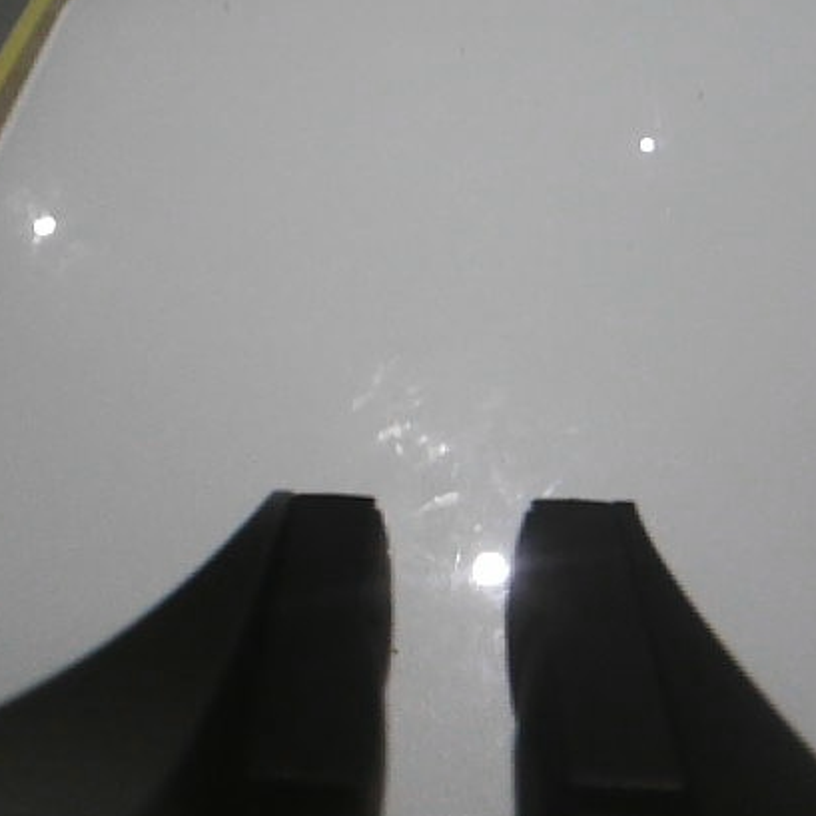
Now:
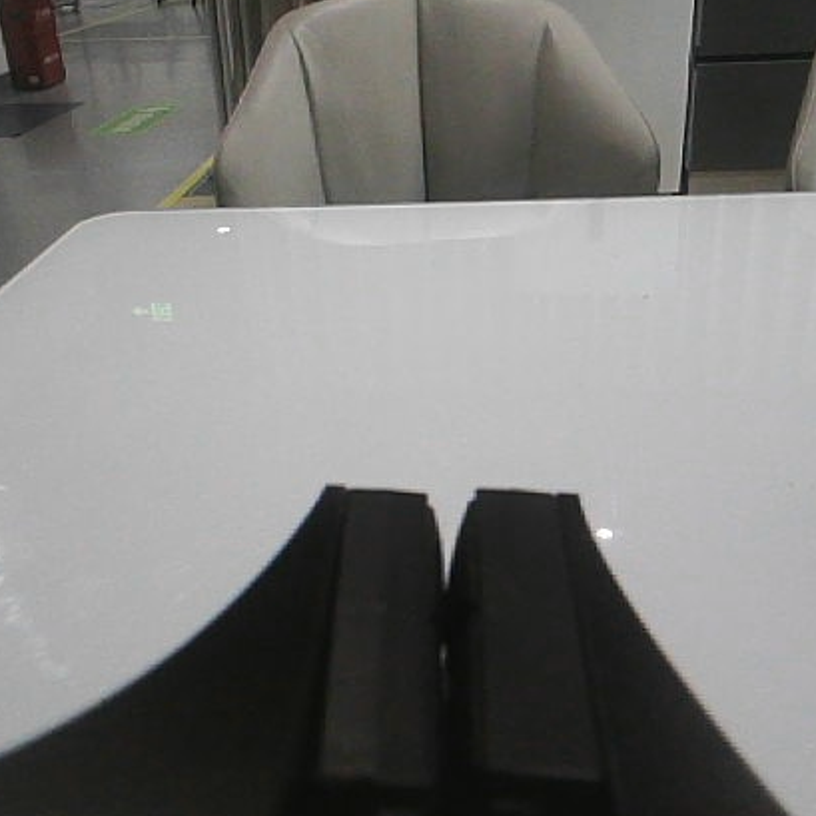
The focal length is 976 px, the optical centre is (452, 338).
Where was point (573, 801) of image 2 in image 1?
on the gripper
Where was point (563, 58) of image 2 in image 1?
out of view
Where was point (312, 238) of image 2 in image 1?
[324, 14]
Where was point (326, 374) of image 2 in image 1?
[363, 241]
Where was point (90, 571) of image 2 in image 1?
[173, 531]
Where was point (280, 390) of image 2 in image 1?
[319, 268]
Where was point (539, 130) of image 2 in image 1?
out of view
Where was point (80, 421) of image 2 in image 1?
[127, 326]
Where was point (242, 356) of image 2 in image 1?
[273, 217]
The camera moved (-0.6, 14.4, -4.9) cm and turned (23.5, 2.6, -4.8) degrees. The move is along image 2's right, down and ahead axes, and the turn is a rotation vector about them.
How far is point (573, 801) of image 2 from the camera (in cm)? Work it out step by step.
Same point in image 1: it moves with the camera, so can't triangulate
Estimated depth ≈ 7.1 cm
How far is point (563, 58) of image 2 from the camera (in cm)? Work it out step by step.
Same point in image 1: out of view, so can't triangulate
Estimated depth ≈ 110.1 cm
